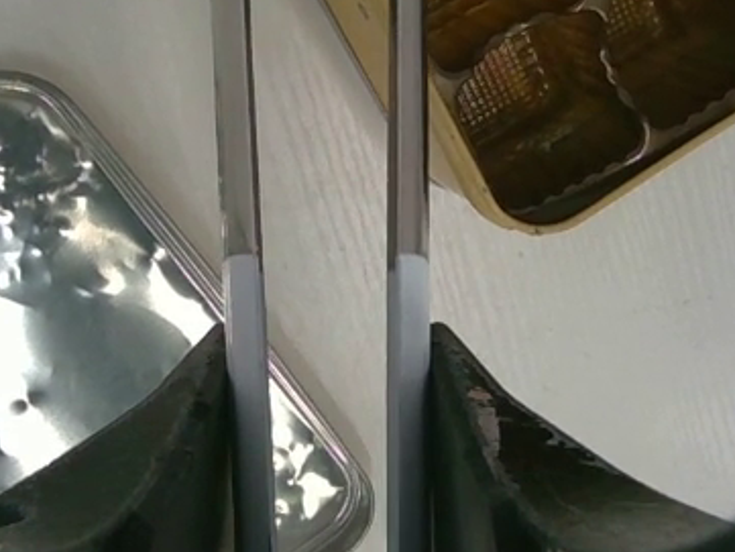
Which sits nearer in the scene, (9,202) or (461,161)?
(461,161)

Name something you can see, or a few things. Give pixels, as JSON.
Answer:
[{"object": "long tweezers", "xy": [237, 43]}]

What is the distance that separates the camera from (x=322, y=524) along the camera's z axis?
29.2 cm

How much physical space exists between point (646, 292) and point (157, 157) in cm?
16.8

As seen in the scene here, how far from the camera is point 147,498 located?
0.078m

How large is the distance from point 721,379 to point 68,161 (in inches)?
9.29

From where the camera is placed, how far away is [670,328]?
12.18 inches

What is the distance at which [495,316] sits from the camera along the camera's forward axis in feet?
0.947

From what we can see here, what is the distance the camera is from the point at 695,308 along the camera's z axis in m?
0.310

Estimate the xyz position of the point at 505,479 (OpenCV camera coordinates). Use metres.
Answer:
(0.013, 0.019, 0.083)

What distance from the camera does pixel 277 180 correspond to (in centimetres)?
25.5

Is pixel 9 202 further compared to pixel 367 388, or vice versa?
pixel 367 388

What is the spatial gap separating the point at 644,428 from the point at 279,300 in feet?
0.471

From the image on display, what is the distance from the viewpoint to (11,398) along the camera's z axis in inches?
9.90

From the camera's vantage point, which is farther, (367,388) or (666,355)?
(666,355)

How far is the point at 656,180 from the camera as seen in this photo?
11.42 inches

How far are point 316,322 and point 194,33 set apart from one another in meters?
0.094

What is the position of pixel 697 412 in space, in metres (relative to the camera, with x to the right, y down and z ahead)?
(0.119, 0.049, 0.324)
